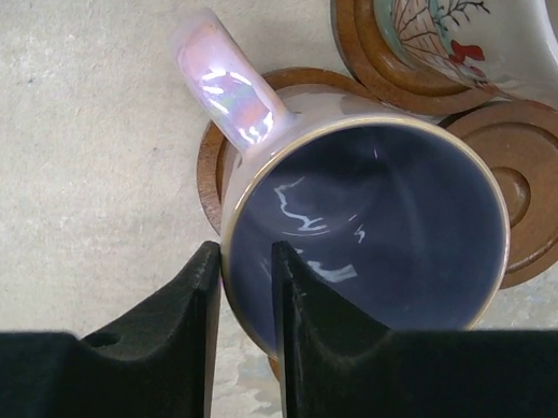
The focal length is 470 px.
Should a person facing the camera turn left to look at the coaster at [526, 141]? yes
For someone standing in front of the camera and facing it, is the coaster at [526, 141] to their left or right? left
